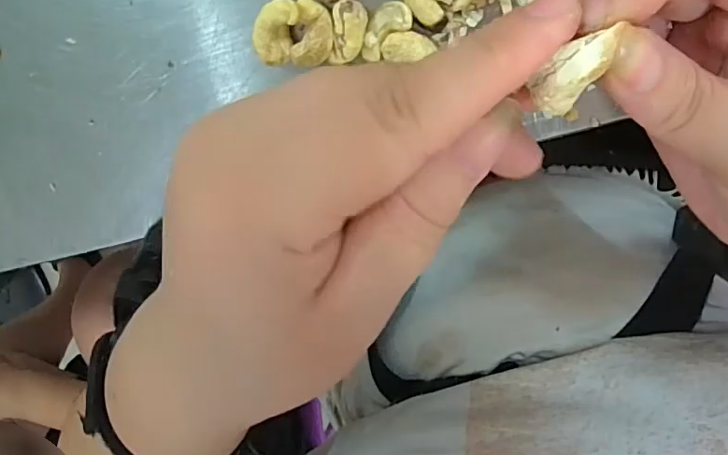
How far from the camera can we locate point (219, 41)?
21.7 centimetres

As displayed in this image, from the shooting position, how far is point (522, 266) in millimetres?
277

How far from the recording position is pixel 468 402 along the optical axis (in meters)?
0.220

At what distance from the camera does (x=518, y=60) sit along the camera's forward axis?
3.89 inches

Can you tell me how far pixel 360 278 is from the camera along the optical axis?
120 millimetres

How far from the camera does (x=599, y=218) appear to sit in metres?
0.292

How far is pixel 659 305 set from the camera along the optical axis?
0.251 metres
